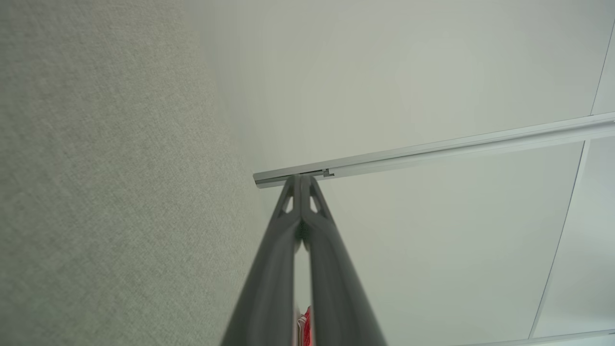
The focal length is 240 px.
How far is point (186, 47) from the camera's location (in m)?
0.306

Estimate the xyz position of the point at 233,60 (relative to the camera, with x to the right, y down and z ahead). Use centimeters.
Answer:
(-20.0, -28.2, 63.7)

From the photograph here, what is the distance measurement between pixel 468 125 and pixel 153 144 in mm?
781

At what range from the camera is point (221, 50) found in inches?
24.71

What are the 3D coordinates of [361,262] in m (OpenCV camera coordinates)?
(0.223, 0.402, 0.951)

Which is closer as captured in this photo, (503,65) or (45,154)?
(45,154)

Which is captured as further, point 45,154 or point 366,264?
point 366,264

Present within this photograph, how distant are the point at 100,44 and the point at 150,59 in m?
0.055

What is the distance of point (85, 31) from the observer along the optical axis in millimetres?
166

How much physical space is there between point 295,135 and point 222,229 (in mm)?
468

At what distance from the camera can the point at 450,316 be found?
1.067 meters

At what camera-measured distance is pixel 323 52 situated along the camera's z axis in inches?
24.39

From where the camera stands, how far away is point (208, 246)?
0.860 feet

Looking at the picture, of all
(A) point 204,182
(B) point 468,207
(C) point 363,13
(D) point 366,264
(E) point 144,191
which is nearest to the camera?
(E) point 144,191

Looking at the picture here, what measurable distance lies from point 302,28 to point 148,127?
20.29 inches

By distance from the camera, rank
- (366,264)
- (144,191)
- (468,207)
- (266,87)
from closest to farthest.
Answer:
(144,191), (266,87), (468,207), (366,264)

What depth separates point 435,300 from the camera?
3.351ft

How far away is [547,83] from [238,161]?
0.834 meters

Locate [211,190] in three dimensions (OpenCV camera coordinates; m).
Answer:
(-0.118, 0.033, 0.290)

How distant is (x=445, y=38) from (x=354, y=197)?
1.721ft

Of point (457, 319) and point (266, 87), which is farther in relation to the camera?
point (457, 319)

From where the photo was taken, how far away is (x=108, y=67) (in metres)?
0.181

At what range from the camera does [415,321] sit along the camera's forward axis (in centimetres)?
109.6
